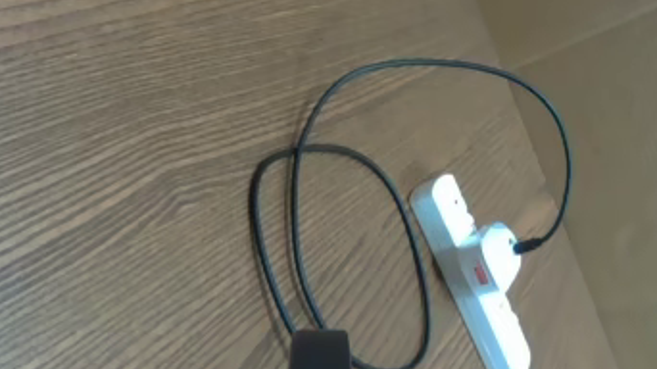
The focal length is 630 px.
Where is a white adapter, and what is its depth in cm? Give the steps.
Location: (473, 252)
Endpoints: (453, 292), (519, 261)
Size in the image = sqrt((519 - 453)^2 + (292 - 261)^2) = 73 px
Actual size: about 6.3 cm
Distance = focal length * actual size / size in the image = 630 * 6.3 / 73 = 54.4 cm
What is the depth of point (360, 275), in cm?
45.8
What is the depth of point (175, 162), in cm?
34.3
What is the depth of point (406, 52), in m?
0.612
